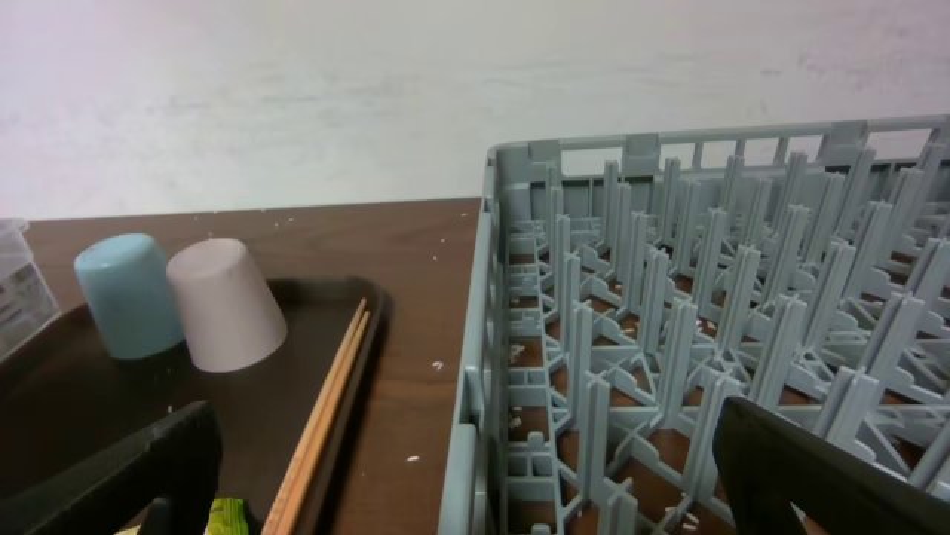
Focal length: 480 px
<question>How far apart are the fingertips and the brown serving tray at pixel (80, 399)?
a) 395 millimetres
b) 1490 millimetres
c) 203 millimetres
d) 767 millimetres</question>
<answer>a</answer>
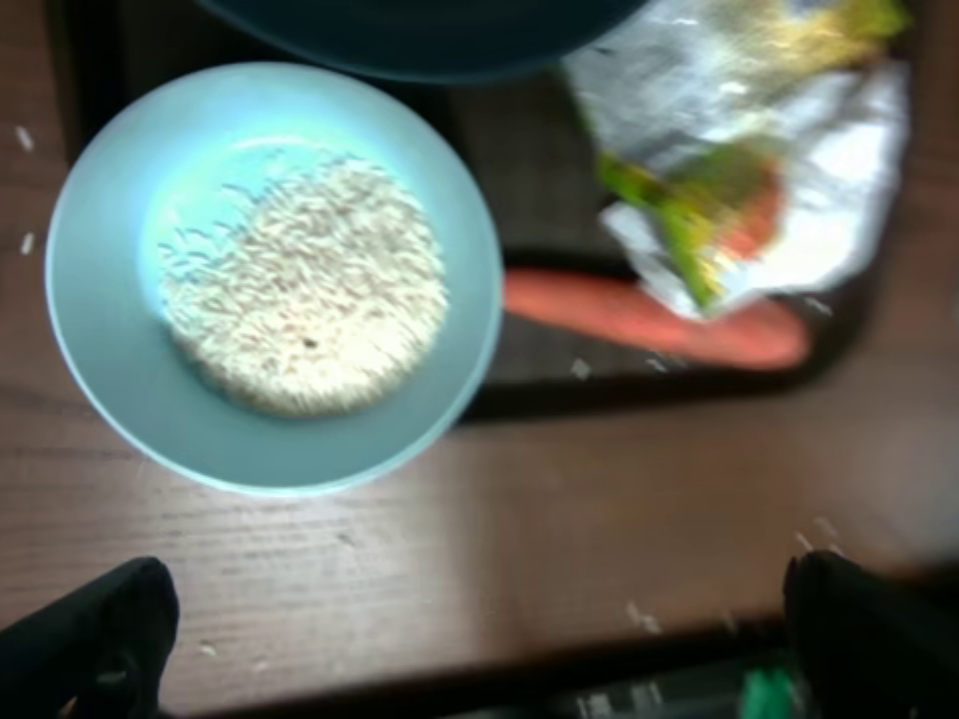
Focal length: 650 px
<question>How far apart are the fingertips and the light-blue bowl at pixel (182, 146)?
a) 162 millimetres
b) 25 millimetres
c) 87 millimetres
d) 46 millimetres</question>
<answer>a</answer>
